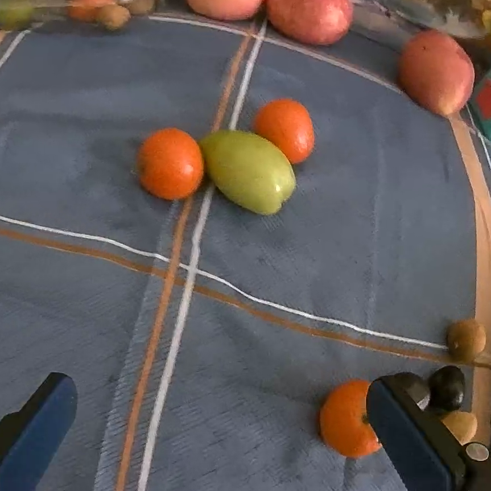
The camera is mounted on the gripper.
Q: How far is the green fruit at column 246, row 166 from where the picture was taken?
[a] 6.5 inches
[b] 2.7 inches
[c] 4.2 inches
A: [a] 6.5 inches
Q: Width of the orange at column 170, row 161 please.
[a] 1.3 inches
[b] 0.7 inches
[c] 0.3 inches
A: [a] 1.3 inches
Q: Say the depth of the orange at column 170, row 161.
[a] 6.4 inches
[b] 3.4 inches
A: [a] 6.4 inches
